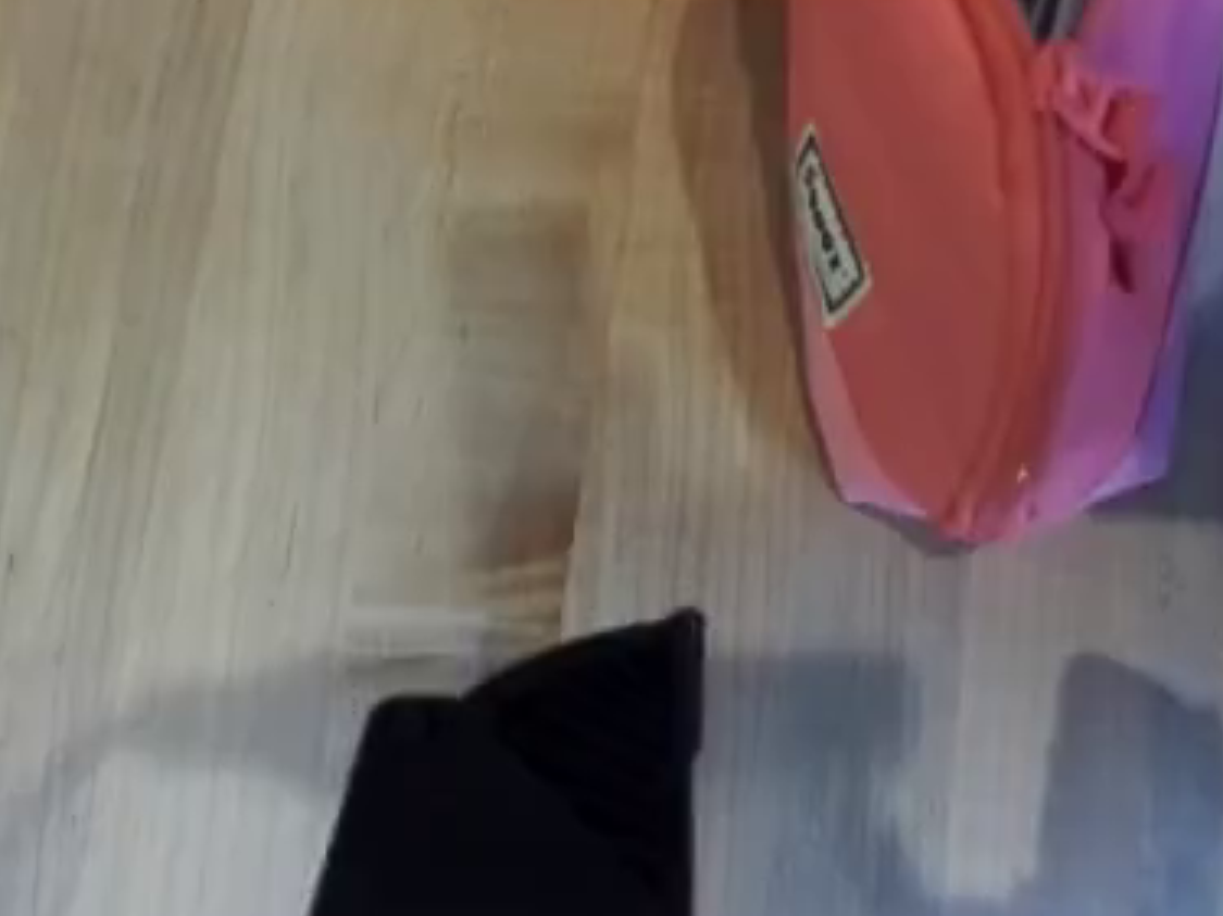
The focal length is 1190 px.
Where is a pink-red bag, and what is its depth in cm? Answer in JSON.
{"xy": [1002, 148], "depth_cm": 19.9}
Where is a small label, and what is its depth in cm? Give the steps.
Position in the image: (830, 242)
Endpoints: (802, 140), (850, 309)
Span in the image = √((850 − 802)² + (309 − 140)²) = 176 px
True span ≈ 3.8 cm
Distance = focal length × true span ÷ span in the image = 1190 × 3.8 ÷ 176 = 25.7 cm
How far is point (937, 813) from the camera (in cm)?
26.6
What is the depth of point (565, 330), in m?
0.27
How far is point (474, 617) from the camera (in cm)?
26.2
